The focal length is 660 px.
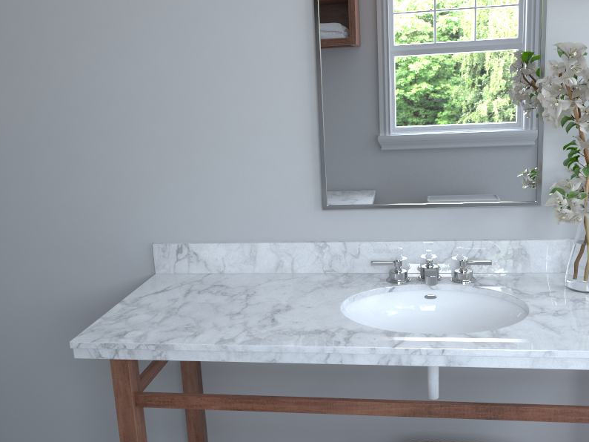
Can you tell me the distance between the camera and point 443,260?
2164mm

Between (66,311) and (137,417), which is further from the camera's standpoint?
(66,311)

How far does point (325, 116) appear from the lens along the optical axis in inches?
83.4

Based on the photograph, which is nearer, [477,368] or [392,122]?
[392,122]

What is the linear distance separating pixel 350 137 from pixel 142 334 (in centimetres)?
89

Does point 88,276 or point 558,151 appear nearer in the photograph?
point 558,151

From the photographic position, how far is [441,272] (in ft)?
7.13

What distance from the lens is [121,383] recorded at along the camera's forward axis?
1.80 meters

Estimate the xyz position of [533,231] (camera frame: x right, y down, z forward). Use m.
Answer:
(0.77, 0.03, 2.11)

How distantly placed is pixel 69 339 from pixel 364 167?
1.30 metres

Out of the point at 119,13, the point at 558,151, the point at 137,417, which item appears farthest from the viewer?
the point at 119,13

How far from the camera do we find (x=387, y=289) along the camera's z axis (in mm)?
2066

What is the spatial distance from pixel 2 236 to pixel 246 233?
93 cm

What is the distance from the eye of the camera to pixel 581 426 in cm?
222

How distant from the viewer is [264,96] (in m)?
2.17

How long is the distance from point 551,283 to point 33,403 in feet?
6.49

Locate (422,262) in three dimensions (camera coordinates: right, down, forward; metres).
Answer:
(0.43, 0.14, 2.18)

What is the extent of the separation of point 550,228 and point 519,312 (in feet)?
1.21

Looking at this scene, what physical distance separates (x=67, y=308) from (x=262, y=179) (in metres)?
0.91

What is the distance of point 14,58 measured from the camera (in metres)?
2.29

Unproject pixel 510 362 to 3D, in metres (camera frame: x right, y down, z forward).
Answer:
(0.52, 0.34, 1.57)

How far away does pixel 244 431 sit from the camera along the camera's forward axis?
2.45 m

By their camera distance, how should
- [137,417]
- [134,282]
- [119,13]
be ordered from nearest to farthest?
1. [137,417]
2. [119,13]
3. [134,282]
